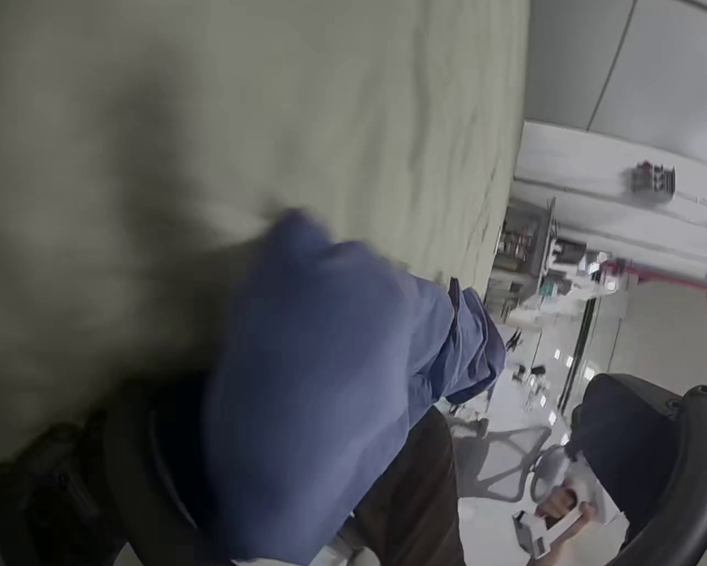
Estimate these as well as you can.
Estimate how far from the lens the spot at pixel <462, 212> is.

Approx. 31 centimetres.

Estimate how far from the lens the spot at pixel <613, 181> is.

Approx. 188 centimetres.

Estimate how far from the lens the spot at pixel <610, 194> is.

Approx. 189 centimetres.

Estimate how far from the lens the spot at pixel <586, 246> is.

Approx. 224 centimetres.

Estimate how far from the lens the spot at pixel <480, 98> is.

Approx. 24 centimetres.

